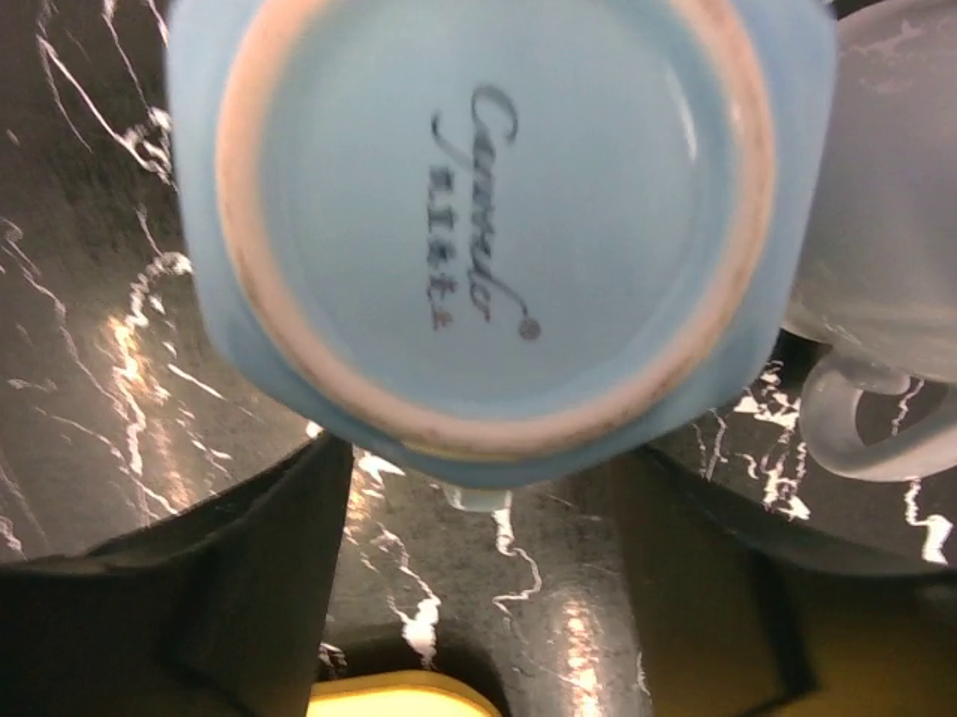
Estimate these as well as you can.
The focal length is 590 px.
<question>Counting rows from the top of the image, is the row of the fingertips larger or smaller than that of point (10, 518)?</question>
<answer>smaller</answer>
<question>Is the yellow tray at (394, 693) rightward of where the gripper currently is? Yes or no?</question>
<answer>no</answer>
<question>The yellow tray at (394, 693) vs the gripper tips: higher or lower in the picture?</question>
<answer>lower</answer>
